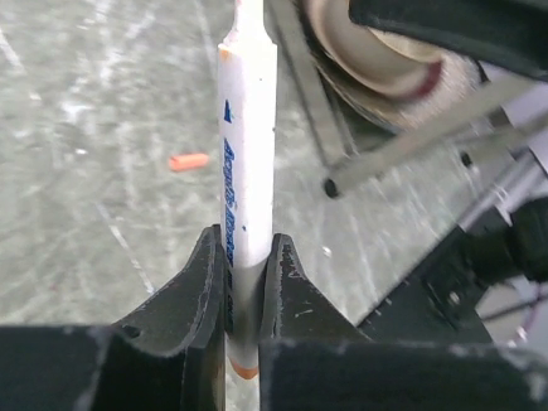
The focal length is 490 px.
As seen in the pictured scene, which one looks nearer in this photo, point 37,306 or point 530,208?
point 37,306

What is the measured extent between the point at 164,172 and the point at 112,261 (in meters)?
0.090

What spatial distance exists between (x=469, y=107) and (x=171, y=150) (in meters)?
0.249

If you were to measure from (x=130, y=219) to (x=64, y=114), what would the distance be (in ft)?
0.329

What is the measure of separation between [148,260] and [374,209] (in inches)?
10.43

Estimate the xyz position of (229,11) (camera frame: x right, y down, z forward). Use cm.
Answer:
(-4.8, -21.1, 53.0)

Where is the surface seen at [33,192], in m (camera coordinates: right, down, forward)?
(-0.176, -0.010, 0.359)

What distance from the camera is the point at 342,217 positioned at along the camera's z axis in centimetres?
51.6

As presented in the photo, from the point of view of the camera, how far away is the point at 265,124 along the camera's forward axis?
10.3 centimetres

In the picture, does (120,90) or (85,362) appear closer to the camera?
(85,362)

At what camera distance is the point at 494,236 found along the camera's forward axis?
1.831 feet

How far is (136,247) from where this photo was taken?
0.387 metres

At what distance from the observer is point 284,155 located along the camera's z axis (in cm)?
50.1

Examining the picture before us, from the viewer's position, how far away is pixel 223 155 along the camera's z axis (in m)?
0.110

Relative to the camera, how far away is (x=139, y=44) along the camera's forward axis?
45.2 cm

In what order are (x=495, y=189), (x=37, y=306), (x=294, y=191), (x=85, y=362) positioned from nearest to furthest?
(x=85, y=362) → (x=37, y=306) → (x=294, y=191) → (x=495, y=189)

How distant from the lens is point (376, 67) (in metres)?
0.507

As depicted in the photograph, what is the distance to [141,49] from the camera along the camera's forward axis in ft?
1.482

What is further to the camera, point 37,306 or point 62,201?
point 62,201

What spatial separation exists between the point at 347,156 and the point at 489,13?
32.6 centimetres

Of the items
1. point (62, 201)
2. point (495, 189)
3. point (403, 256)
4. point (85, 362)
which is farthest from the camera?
point (495, 189)

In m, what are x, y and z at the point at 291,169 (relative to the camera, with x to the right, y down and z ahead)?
(0.018, -0.037, 0.501)

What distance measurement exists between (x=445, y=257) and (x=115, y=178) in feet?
1.241
